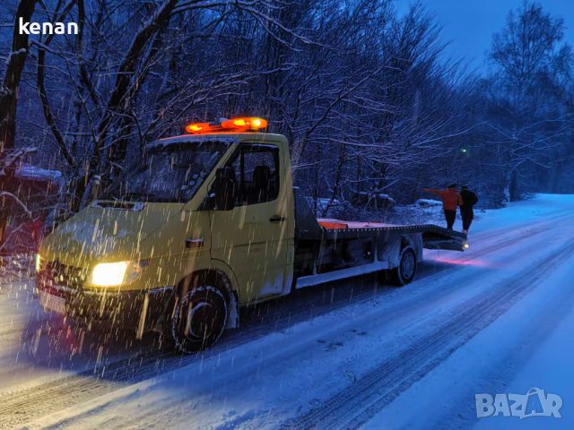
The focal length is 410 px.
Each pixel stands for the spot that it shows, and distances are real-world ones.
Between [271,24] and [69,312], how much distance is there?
9.14 m

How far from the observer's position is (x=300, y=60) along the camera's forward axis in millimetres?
11000

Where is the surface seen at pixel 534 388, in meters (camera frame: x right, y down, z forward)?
(1.99, 1.39, 3.29)

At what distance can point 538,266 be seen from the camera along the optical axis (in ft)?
26.1

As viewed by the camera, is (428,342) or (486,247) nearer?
(428,342)

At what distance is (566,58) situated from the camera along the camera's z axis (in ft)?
110

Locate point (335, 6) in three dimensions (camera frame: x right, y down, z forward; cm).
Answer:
(137, -587, 1154)

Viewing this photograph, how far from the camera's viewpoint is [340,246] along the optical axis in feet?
19.4

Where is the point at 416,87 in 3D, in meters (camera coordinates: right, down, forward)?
(4.86, -4.79, 15.39)

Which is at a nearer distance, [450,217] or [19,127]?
[19,127]

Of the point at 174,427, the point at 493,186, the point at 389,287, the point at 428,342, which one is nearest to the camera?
the point at 174,427

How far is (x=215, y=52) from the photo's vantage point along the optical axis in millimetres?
9891

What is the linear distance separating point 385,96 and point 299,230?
32.7ft

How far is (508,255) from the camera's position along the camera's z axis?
30.2 feet

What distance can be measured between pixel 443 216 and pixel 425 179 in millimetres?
2326

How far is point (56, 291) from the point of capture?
363cm

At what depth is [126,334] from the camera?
4332 mm

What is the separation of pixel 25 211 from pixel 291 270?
4.76 m

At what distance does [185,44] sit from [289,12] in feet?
11.3

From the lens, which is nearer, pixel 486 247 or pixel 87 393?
pixel 87 393

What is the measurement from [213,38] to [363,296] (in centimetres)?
726

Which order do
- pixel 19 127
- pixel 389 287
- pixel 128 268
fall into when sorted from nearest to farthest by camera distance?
pixel 128 268 < pixel 389 287 < pixel 19 127

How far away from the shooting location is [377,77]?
13.4m
